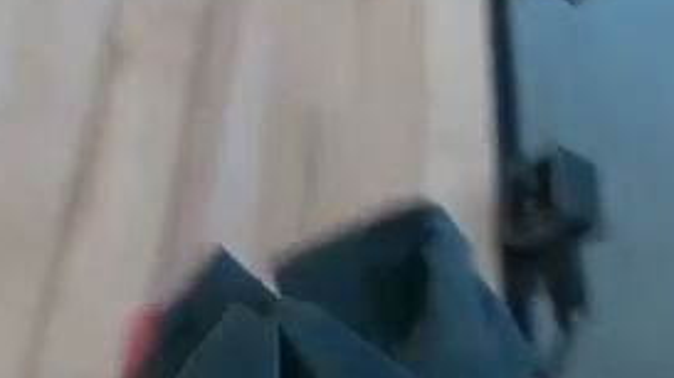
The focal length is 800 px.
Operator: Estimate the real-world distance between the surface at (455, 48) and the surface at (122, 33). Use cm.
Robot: 21.3 cm
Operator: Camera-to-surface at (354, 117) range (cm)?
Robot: 46.2 cm
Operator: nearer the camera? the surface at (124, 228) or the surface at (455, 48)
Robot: the surface at (124, 228)
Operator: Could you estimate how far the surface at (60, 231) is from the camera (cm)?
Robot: 35.7 cm
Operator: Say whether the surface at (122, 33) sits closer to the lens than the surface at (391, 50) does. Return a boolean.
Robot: true
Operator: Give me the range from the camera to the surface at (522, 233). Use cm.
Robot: 45.3 cm
